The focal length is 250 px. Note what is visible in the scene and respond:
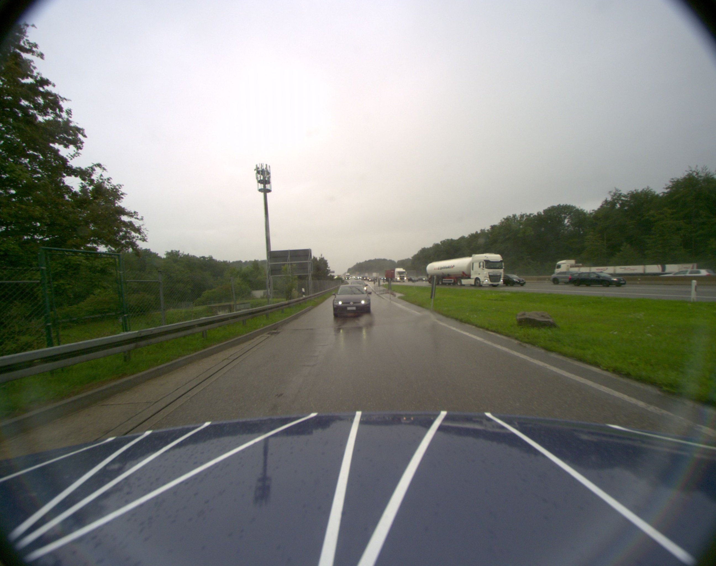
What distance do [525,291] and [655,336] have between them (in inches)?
534

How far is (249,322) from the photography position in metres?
8.13

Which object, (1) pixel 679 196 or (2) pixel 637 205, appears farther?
(2) pixel 637 205

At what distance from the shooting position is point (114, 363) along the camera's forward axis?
3987mm

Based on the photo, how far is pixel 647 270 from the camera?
34629 mm

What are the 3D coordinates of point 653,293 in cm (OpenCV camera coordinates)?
(1963, 49, 1680)

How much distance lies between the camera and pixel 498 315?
401 inches

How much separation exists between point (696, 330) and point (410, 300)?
508 inches

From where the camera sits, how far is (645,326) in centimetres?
759

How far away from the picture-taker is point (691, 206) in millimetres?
65152

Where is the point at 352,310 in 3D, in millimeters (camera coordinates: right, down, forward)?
(-279, 1039, 10770)

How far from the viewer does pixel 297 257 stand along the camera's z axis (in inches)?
1020

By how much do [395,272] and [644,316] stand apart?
64253mm

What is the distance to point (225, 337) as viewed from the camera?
7.26 meters

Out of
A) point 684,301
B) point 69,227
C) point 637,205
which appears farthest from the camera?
point 637,205

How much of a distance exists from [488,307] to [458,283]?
22.7 m

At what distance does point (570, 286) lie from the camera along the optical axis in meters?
27.6

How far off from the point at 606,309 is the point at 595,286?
17998 mm

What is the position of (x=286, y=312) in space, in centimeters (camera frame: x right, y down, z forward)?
(-383, 142, 1314)

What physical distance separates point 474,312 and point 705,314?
779 cm

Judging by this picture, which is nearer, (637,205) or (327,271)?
(327,271)

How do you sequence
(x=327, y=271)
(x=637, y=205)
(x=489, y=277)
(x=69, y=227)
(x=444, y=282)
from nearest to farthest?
(x=69, y=227) < (x=489, y=277) < (x=444, y=282) < (x=327, y=271) < (x=637, y=205)

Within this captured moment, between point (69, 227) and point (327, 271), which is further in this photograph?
point (327, 271)
